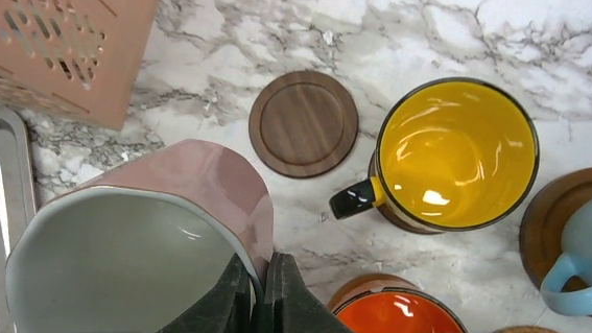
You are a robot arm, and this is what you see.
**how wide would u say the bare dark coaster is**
around 90 millimetres

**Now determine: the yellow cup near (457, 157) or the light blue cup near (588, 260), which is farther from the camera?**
the yellow cup

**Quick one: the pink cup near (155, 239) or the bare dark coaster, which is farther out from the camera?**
the bare dark coaster

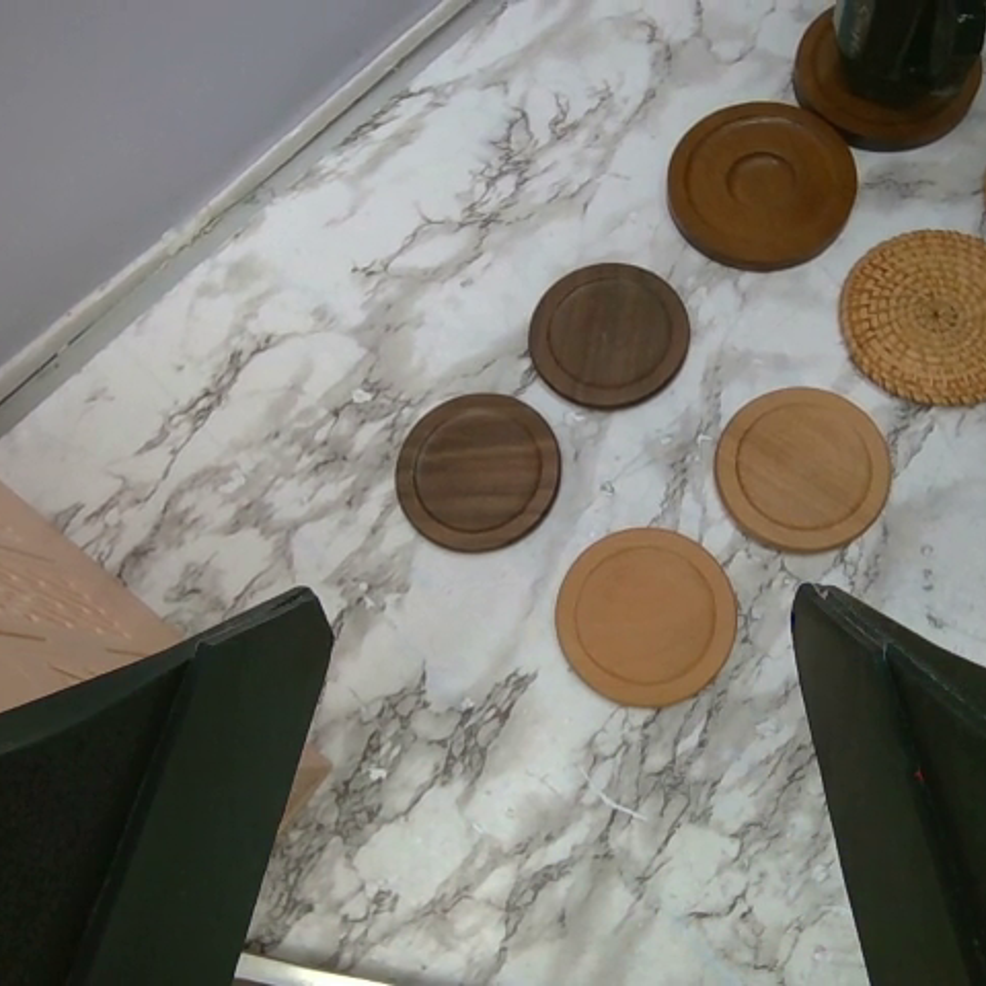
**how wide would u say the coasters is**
around 90 millimetres

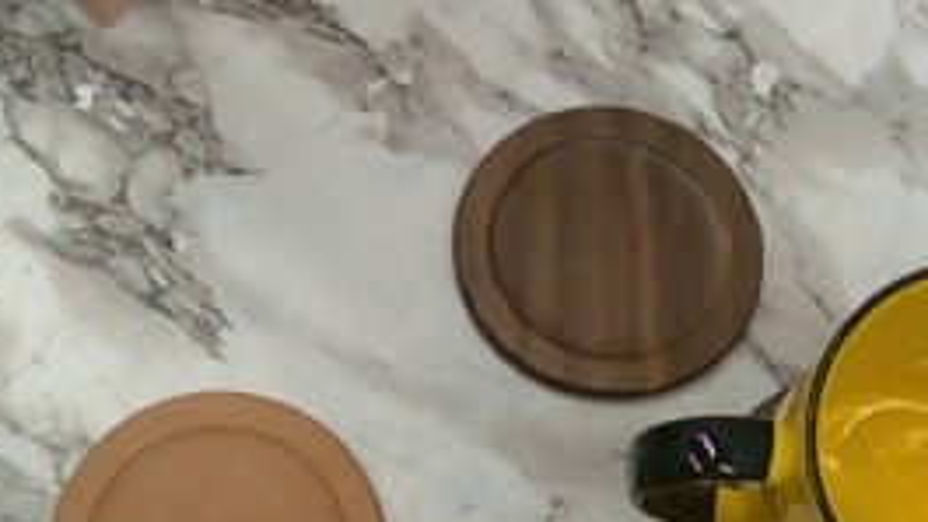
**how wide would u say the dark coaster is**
around 89 millimetres

